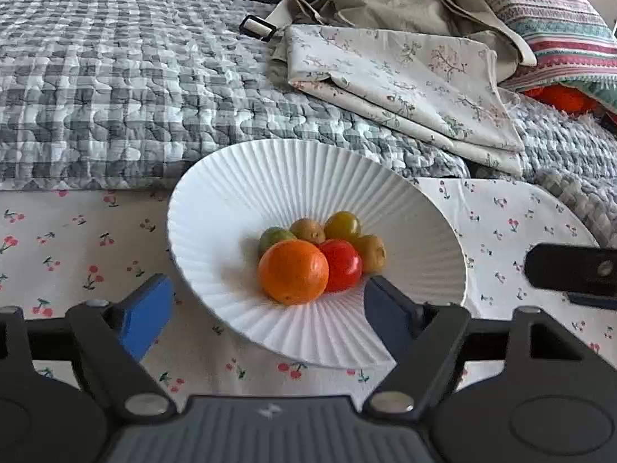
the white ribbed bowl at (247, 188) depth value (meters): 0.328
object width the orange at (291, 271) (meters): 0.043
the orange at (291, 271) camera depth (meters): 0.241
estimated depth of the striped pillow at (577, 51) (meters): 0.522
distance from camera to the red tomato at (344, 261) (meters): 0.274
direct distance the orange at (291, 271)–the white ribbed bowl at (247, 188) (meters): 0.104
